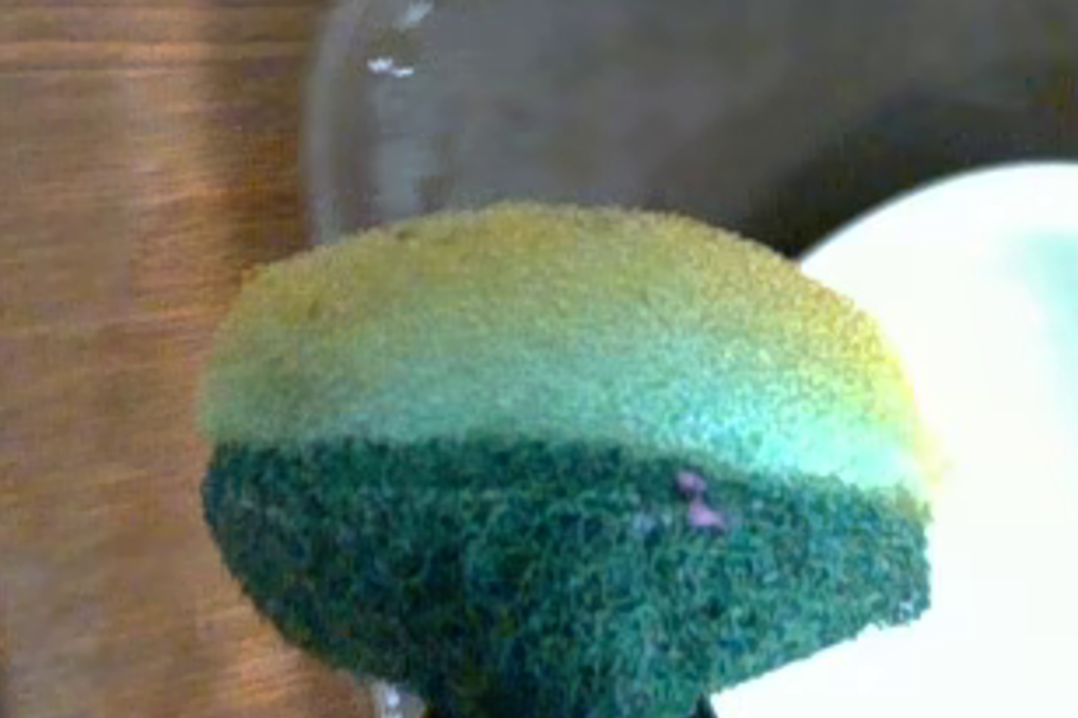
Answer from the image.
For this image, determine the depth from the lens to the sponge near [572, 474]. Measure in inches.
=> 2.9
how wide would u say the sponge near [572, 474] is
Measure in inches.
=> 1.7
